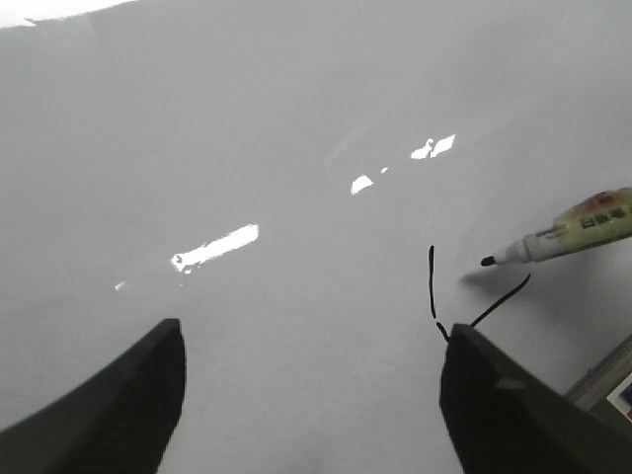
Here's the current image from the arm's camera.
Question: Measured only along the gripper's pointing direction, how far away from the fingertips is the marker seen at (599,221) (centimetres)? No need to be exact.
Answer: 12 centimetres.

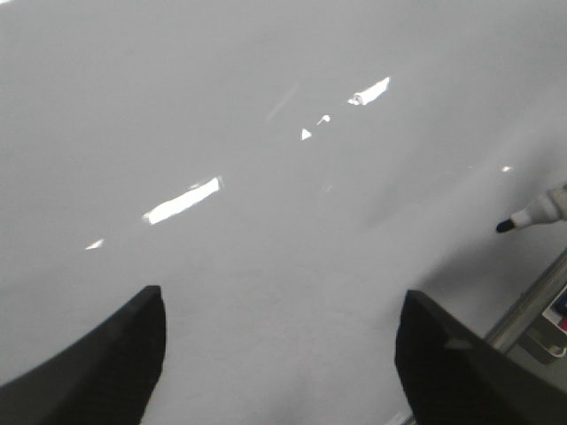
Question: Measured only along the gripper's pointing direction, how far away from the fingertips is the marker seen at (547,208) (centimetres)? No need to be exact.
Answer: 8 centimetres.

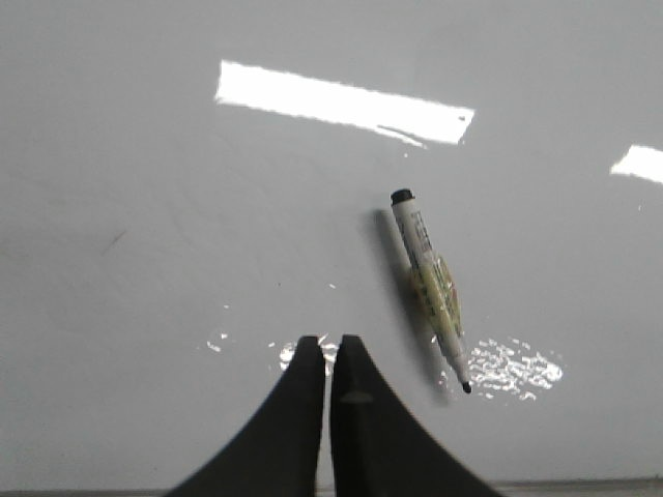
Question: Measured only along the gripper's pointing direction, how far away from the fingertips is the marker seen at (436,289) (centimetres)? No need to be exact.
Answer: 17 centimetres.

